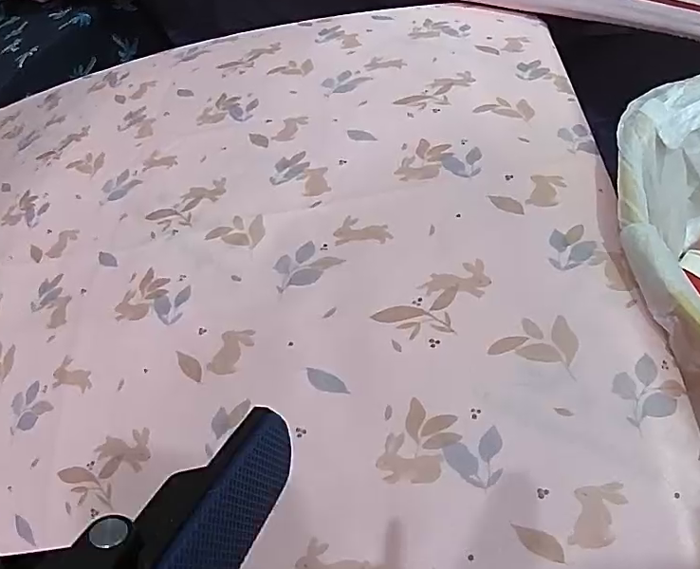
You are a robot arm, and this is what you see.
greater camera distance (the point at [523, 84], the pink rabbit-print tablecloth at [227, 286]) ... point at [523, 84]
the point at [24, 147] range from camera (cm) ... 43.4
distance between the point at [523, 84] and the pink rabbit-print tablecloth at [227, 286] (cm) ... 21.0
